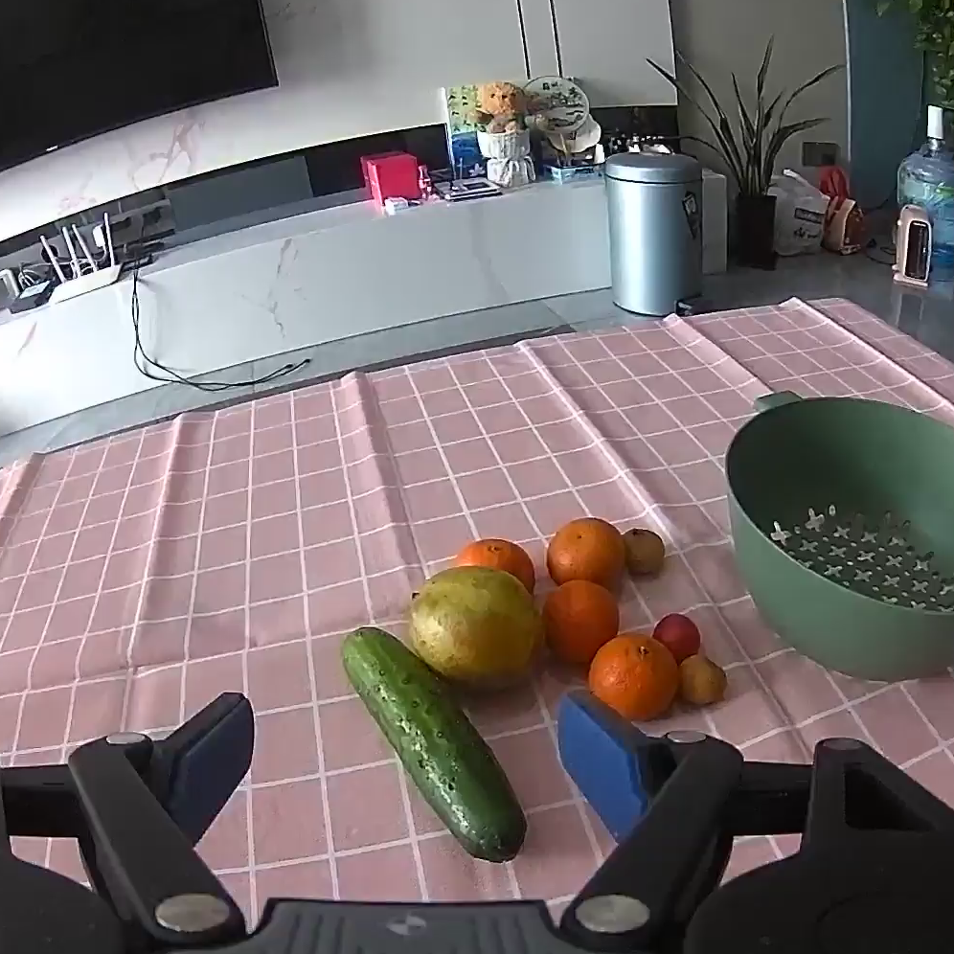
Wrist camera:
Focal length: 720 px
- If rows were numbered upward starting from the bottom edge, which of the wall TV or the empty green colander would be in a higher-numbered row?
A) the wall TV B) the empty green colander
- A
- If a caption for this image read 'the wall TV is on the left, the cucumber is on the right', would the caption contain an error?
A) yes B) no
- B
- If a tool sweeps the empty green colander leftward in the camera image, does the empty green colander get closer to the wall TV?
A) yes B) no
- A
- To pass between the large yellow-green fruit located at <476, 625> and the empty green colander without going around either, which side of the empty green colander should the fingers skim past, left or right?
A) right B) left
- B
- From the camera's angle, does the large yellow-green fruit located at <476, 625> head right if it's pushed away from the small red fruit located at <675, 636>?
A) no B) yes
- A
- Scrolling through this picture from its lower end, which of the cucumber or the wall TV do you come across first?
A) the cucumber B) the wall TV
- A
